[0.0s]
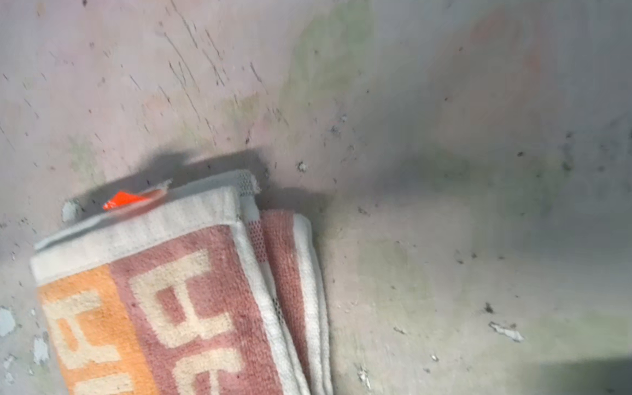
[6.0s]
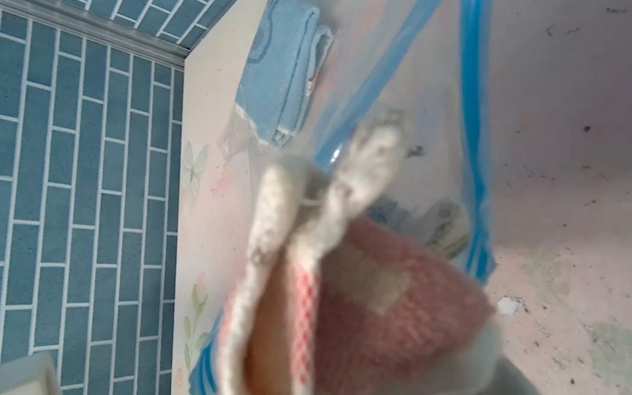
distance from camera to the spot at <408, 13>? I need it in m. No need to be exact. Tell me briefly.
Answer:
The camera is 0.33 m from the spot at <408, 13>.
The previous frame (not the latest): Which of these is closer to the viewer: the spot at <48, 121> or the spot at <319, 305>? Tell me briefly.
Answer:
The spot at <319, 305> sits closer.
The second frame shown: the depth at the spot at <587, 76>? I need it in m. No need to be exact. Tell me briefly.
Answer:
Looks like 0.23 m.
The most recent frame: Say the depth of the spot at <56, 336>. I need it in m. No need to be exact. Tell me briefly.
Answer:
0.55 m, roughly.
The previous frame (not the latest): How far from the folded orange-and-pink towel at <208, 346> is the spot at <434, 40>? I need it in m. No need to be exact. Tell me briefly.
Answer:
0.15 m
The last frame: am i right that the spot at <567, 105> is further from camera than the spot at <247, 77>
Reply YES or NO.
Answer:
NO
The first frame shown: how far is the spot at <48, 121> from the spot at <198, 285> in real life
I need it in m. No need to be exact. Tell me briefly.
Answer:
I get 0.14 m.
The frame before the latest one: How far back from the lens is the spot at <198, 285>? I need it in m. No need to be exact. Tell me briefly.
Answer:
0.15 m or so.
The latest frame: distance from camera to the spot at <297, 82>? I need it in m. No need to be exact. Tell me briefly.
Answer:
0.43 m, roughly.
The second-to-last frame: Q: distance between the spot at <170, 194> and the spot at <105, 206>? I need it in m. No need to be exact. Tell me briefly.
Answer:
About 0.05 m, straight-line.
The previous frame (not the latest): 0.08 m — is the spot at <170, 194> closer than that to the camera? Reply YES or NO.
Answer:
NO
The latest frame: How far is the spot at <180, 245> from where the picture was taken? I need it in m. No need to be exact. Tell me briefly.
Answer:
The spot at <180, 245> sits about 0.64 m away.
